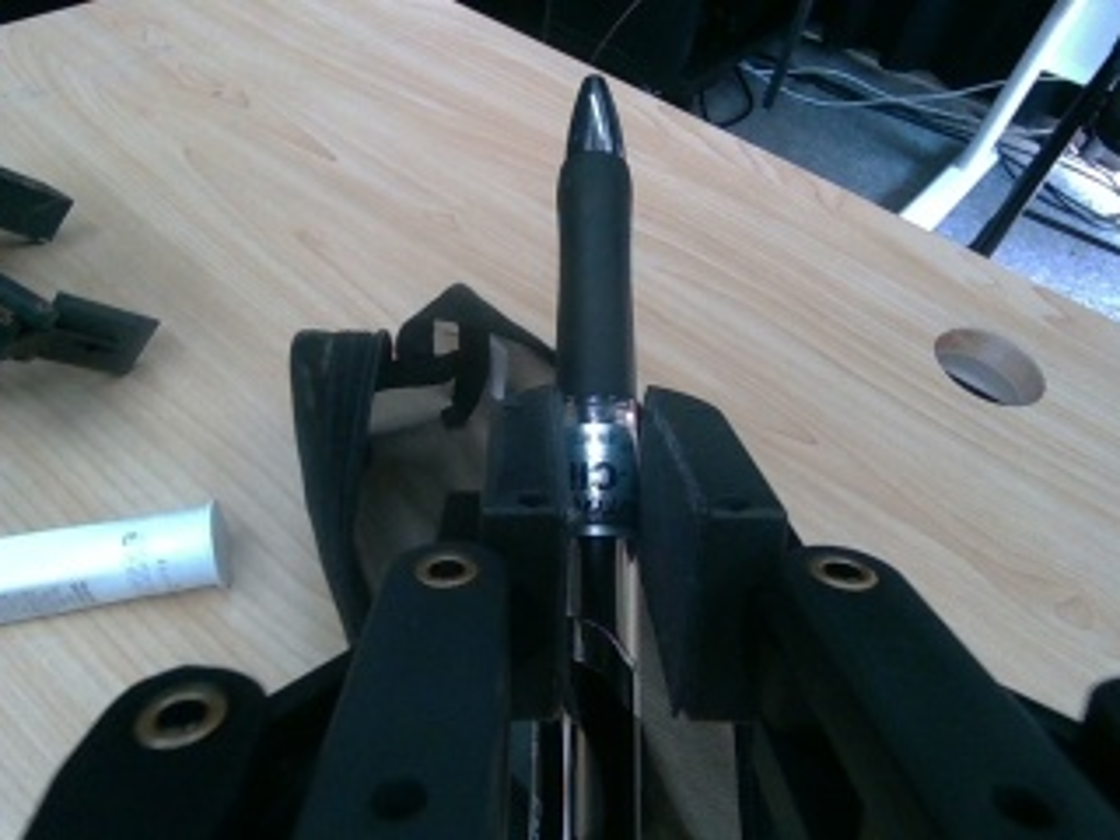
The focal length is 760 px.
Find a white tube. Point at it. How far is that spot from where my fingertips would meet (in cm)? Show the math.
Where the fingertips would meet: pixel (583, 463), depth ≈ 11.2 cm
White tube: pixel (50, 572), depth ≈ 21.5 cm
Forward = object depth − fingertip depth = 21.5 − 11.2 = 10.3 cm
Right of the fingertips ≈ -14.3 cm
Down from the fingertips ≈ 3.7 cm
Distance = √(forward² + right² + down²) = √(10.3² + (-14.3)² + 3.7²) = 18.0 cm
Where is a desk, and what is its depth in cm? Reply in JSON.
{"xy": [309, 159], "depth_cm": 39.5}
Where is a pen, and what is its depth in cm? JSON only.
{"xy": [596, 351], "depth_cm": 11.9}
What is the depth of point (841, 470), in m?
0.298
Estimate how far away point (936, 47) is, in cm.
187.5
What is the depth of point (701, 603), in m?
0.078
